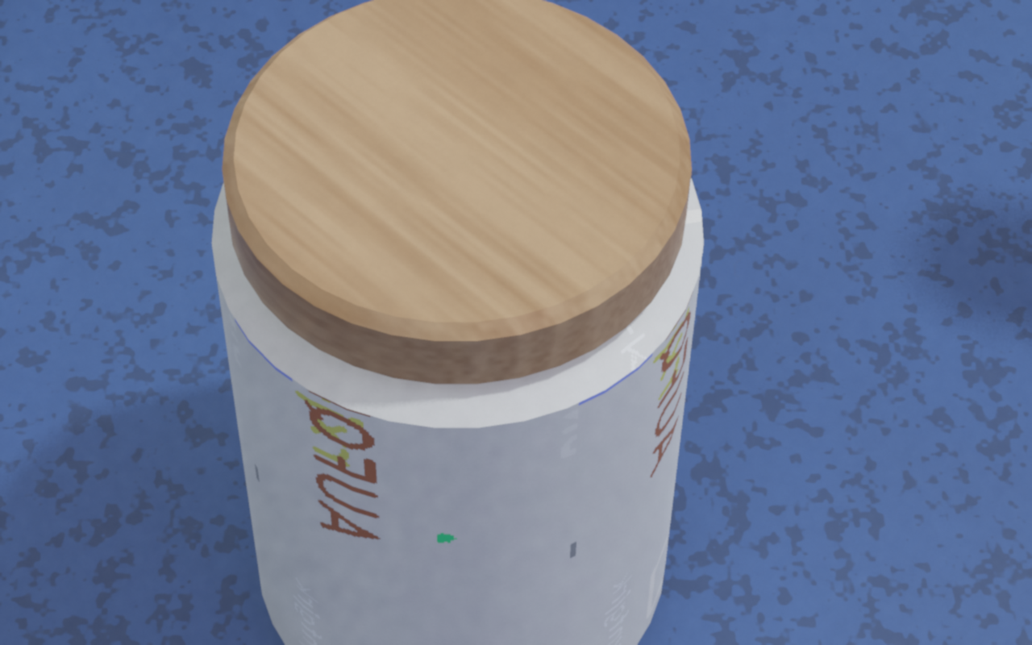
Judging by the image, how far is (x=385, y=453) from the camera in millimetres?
370

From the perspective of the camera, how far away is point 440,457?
369 mm

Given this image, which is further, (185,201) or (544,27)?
(185,201)

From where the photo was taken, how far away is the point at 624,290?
14.05 inches

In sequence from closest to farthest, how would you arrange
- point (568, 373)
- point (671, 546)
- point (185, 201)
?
point (568, 373), point (671, 546), point (185, 201)

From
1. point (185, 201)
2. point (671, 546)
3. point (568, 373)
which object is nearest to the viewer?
point (568, 373)

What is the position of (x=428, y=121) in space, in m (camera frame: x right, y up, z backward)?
(-0.014, 0.032, -0.374)

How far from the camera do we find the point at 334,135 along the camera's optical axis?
37.2 cm

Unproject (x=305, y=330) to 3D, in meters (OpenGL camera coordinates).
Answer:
(-0.032, -0.001, -0.361)

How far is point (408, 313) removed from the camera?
35.0 centimetres

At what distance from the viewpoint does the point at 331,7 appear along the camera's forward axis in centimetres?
56.5

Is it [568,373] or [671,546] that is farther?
[671,546]

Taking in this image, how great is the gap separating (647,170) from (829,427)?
14.0 centimetres

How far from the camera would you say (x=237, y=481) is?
482mm

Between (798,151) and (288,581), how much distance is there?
0.177 metres

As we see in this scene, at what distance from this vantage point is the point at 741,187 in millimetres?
532

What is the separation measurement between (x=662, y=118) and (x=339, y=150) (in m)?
0.052

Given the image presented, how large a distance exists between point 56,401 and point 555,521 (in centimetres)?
14.8

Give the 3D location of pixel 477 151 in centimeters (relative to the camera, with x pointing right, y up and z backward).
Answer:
(-0.6, 2.7, -37.0)

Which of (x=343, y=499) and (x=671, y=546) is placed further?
(x=671, y=546)

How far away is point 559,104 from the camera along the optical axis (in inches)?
14.81

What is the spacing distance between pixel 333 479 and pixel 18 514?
0.389ft

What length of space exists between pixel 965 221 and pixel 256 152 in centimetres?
21.2
